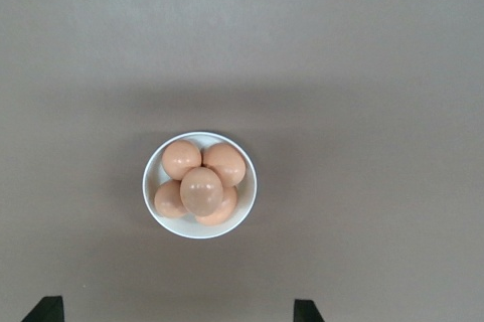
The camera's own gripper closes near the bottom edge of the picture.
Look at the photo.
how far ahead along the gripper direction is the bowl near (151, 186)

258 millimeters more.

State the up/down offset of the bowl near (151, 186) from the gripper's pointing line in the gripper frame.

I'd say 7 millimeters up.

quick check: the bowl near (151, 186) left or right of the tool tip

Left, judging by the image.

